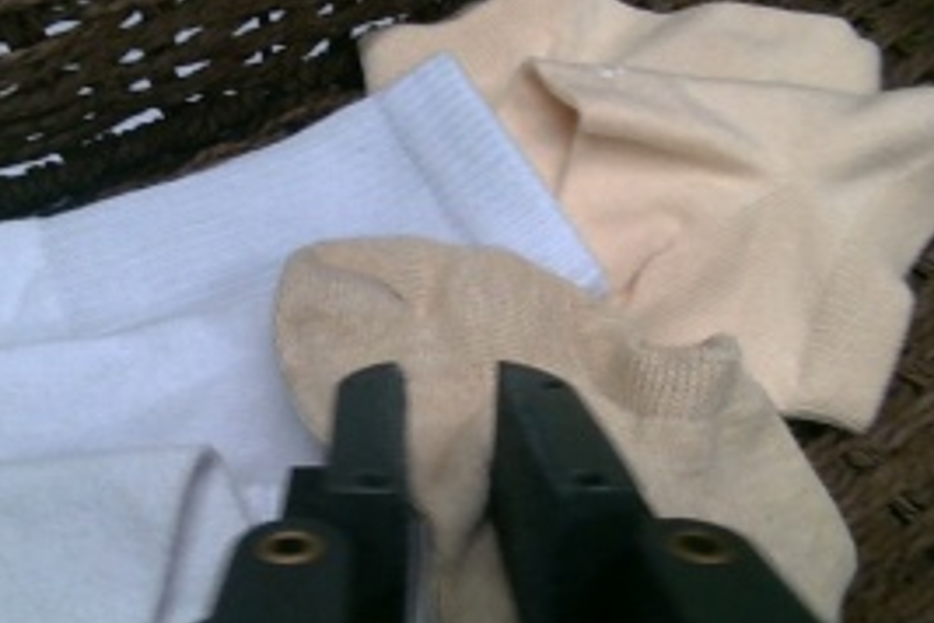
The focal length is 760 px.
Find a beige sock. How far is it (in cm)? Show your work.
Location: (760, 183)
Endpoints: (449, 21), (907, 268)
Span in pixels = √((907 − 449)² + (268 − 21)²) = 520 px
Actual span ≈ 11.8 cm
Depth = focal length × actual span / span in pixels = 760 × 11.8 / 520 = 17.2 cm
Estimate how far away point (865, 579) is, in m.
0.147
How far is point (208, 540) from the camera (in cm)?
12.3
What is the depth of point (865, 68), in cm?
18.0
